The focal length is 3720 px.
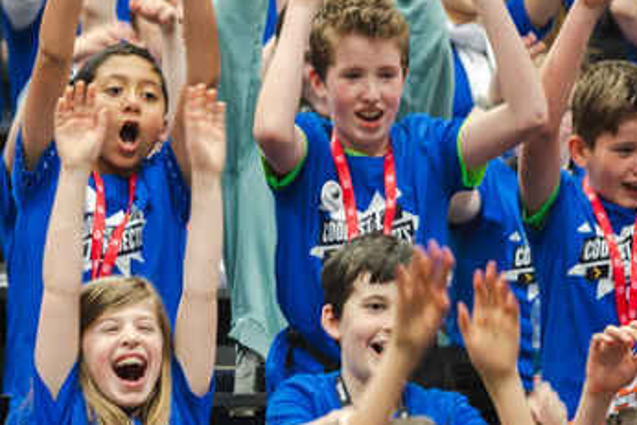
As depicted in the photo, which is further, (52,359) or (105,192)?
(105,192)

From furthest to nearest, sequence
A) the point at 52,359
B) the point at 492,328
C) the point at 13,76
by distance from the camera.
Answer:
the point at 13,76
the point at 52,359
the point at 492,328

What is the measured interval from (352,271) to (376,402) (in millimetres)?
1647

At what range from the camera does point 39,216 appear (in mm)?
9813

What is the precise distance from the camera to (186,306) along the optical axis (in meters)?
8.31

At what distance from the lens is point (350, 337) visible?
312 inches

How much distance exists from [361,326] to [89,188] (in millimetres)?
2113

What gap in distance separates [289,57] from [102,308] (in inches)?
43.7

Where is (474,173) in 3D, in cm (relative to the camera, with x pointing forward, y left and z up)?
(955, -40, 10)

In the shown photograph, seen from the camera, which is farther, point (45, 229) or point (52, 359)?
point (45, 229)

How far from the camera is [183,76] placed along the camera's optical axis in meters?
10.2

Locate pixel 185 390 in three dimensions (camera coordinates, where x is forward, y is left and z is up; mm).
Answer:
(8382, 301, -403)

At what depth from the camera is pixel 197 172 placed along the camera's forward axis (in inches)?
335

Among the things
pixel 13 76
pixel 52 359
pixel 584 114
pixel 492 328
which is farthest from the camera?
pixel 13 76

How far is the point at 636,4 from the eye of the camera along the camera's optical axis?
1319 centimetres

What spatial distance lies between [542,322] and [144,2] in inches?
55.7

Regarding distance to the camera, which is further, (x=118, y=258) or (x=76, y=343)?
(x=118, y=258)

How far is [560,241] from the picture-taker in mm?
9761

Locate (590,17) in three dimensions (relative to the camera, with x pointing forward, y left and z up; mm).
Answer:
(9283, -677, 486)

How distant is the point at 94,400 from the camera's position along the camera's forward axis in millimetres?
8139

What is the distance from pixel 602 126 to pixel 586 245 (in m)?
0.32

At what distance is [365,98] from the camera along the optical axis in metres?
9.32

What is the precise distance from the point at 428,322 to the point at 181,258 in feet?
11.5
